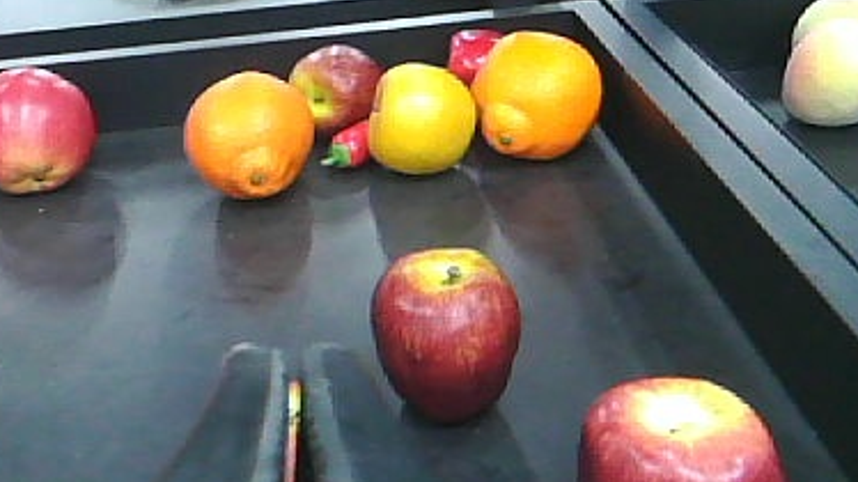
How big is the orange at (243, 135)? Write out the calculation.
Real size ~ 9.3 cm
Opposite edges: (184, 135), (313, 135)
Size in pixels = 313 - 184 = 129 px
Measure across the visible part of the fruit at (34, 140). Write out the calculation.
Real size ~ 9.6 cm
Opposite edges: (34, 67), (34, 191)
Size in pixels = 191 - 67 = 124 px
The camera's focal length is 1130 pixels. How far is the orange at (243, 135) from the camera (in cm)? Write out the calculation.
Depth = focal length * real size / size in pixels = 1130 * 9.3 / 129 = 81.5 cm
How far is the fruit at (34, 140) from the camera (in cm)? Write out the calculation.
Depth = focal length * real size / size in pixels = 1130 * 9.6 / 124 = 87.5 cm
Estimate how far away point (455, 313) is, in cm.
53.1
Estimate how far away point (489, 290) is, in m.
0.54
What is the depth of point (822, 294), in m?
0.51
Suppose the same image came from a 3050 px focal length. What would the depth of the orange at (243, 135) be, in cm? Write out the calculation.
Depth = focal length * real size / size in pixels = 3050 * 9.3 / 129 = 219.9 cm
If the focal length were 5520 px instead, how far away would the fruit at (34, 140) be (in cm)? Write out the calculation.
Depth = focal length * real size / size in pixels = 5520 * 9.6 / 124 = 427.4 cm
